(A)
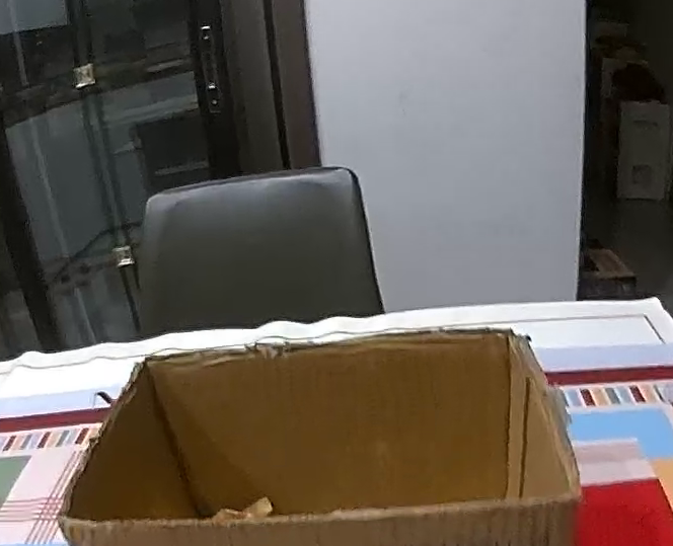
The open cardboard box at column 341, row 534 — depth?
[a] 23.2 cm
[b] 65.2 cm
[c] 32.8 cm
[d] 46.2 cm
a

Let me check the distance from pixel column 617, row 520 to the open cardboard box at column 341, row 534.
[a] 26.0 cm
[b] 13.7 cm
a

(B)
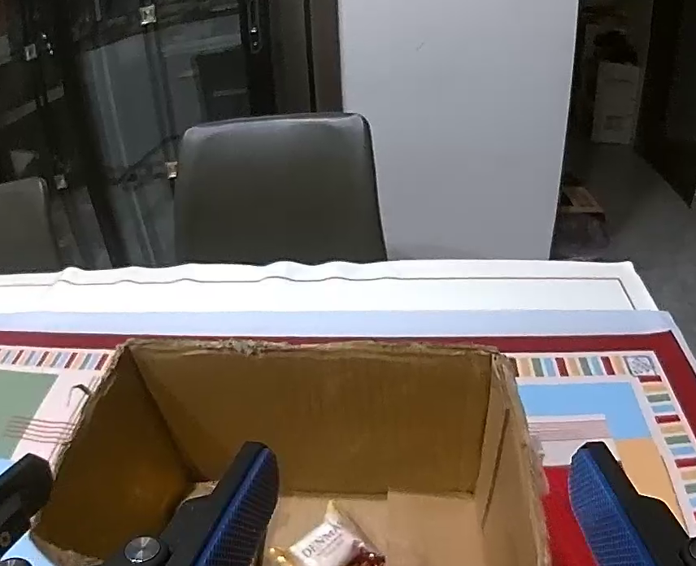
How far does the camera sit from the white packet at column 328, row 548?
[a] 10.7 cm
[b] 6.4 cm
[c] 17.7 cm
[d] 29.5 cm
d

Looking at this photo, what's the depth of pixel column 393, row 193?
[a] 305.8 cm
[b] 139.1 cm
b

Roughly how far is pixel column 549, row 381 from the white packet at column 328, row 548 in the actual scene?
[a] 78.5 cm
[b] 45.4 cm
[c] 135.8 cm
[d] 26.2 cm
d

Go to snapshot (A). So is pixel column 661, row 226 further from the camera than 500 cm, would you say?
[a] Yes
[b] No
b

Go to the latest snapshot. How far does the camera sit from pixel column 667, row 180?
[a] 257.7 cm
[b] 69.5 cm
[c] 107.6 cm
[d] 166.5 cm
a

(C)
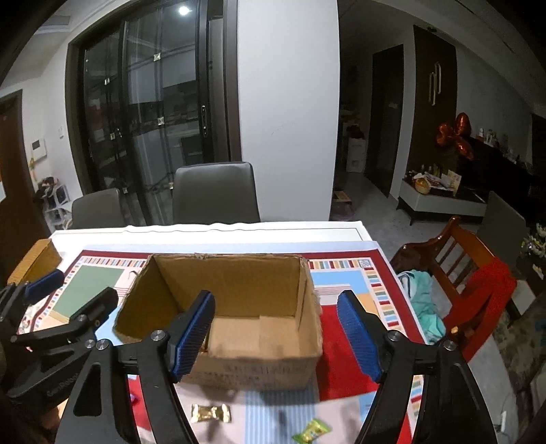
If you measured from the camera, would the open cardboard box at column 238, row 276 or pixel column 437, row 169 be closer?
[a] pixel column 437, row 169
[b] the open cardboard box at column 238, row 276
b

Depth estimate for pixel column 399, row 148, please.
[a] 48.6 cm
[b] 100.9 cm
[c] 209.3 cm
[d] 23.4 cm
c

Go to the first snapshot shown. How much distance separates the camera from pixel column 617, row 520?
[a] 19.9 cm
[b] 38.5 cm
b

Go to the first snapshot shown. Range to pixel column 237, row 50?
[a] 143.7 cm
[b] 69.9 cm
a

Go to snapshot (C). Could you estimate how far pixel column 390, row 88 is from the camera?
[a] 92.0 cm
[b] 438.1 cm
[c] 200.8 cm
c

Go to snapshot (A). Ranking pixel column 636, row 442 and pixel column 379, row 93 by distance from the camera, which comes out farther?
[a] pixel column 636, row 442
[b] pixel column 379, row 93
b

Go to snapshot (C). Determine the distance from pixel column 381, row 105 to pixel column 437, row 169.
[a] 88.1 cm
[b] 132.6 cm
b

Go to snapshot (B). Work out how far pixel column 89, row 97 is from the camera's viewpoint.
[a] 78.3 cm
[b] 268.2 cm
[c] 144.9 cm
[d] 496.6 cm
c

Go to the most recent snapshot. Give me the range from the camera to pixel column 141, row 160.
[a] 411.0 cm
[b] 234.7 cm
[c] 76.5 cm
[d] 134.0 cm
d

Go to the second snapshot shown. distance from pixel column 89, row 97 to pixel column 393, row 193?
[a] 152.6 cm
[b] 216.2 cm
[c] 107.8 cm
c

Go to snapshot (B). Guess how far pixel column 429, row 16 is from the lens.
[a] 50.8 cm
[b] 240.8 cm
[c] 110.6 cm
c

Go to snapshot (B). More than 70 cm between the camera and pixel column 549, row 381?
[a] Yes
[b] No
b

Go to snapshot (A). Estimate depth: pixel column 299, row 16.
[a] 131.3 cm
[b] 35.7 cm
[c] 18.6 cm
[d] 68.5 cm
a

